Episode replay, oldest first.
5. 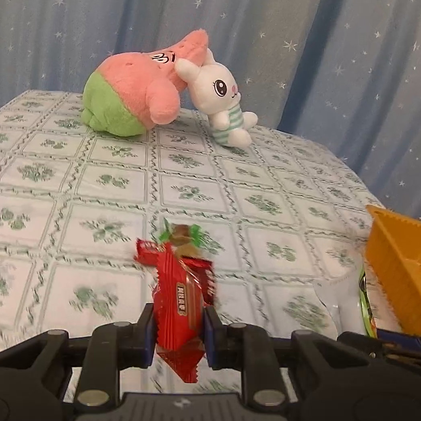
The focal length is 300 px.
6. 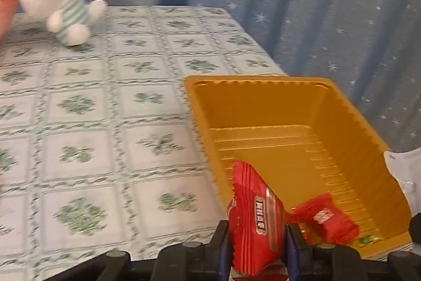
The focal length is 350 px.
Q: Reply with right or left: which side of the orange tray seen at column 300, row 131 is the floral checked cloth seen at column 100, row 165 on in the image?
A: Left.
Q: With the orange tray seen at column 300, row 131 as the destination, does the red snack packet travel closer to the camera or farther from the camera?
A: Farther.
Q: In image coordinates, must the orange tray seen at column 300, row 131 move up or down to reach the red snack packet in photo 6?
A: Down.
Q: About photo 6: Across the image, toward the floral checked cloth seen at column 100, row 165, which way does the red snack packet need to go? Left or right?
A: Left.
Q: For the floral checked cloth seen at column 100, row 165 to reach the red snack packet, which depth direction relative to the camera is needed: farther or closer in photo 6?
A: Closer.
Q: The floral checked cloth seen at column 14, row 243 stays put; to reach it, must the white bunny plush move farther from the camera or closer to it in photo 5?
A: Closer.
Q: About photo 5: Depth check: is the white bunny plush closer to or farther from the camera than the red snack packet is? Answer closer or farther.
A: Farther.
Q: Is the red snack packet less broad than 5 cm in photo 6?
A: Yes.
